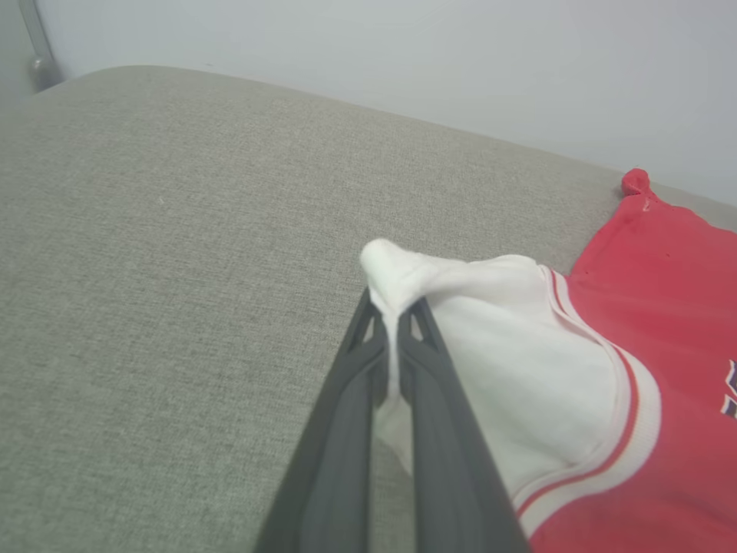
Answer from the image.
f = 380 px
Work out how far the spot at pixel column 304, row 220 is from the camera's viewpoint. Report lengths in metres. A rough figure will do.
Approx. 0.25 metres.
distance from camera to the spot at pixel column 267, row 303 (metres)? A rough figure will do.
Approx. 0.20 metres.
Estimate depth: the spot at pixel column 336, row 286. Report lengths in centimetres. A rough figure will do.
Approx. 21 centimetres.
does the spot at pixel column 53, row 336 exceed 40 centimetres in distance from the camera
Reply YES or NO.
NO.
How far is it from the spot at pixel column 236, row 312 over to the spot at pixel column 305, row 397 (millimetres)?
Approx. 57 millimetres.
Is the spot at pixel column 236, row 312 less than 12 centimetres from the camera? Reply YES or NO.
NO.
